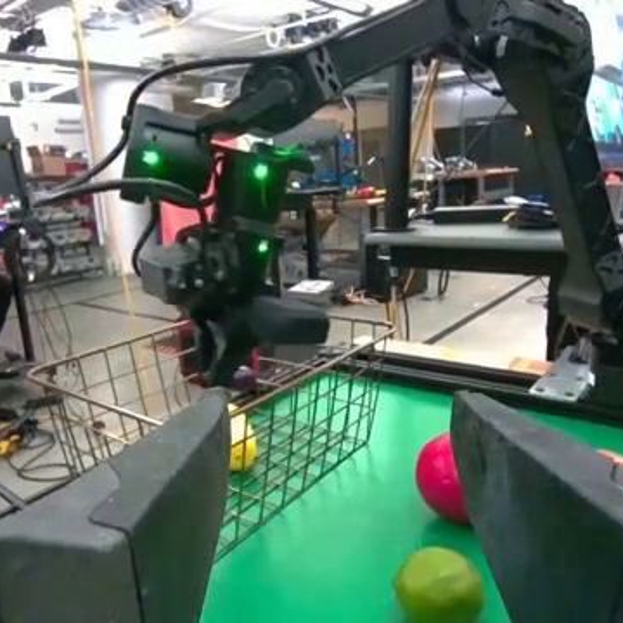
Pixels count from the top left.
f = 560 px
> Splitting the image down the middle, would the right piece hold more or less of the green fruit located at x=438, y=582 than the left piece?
more
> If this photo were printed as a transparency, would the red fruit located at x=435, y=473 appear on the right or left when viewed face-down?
left
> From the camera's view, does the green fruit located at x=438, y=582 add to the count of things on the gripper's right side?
yes
